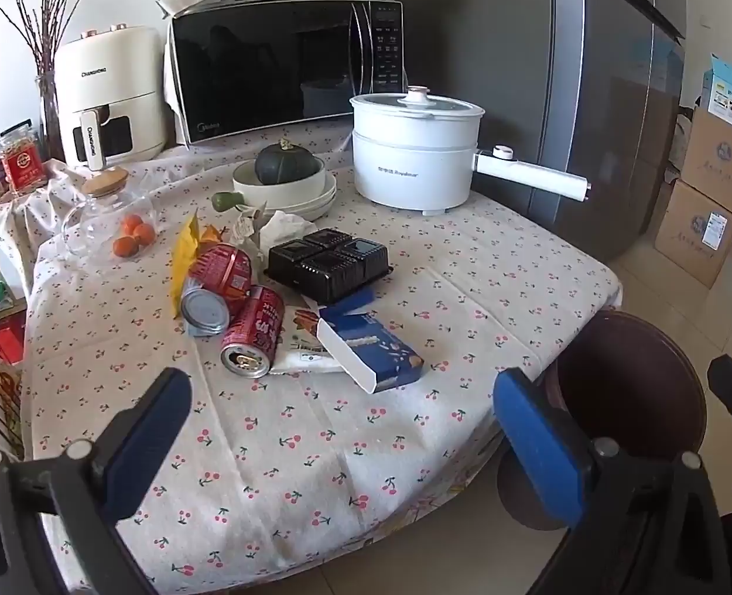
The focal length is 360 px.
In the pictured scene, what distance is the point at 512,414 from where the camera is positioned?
0.100m

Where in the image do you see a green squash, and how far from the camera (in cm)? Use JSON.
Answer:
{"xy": [287, 178], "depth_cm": 51.5}

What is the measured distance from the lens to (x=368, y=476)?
0.266 m

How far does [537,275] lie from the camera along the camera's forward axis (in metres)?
0.454

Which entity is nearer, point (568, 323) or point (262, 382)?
point (262, 382)

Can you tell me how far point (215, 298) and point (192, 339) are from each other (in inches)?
3.84

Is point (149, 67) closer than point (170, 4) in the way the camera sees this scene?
No

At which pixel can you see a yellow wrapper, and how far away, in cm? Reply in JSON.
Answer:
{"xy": [184, 248], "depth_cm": 33.9}

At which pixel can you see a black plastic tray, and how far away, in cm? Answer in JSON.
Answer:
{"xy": [331, 257], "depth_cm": 38.3}

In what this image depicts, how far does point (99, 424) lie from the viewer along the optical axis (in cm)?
26.4

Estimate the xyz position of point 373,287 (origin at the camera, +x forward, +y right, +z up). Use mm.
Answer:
(429, 9, 12)

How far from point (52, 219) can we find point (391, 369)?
68.0 cm

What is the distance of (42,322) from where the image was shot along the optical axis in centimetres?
35.1

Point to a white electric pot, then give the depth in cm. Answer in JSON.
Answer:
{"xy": [416, 154], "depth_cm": 51.3}

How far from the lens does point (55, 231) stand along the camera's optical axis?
49.5 cm

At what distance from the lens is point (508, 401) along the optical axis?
103mm

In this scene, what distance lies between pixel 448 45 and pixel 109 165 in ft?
2.636

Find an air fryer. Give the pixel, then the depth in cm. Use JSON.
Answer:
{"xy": [111, 96], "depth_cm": 46.3}

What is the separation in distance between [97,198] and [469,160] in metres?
0.597

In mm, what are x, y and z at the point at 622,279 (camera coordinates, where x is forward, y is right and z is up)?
(930, 814, 39)

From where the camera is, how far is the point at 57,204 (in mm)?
482

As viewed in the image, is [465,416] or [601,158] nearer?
[465,416]

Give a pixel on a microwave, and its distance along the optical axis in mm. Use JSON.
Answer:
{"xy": [287, 69], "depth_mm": 545}
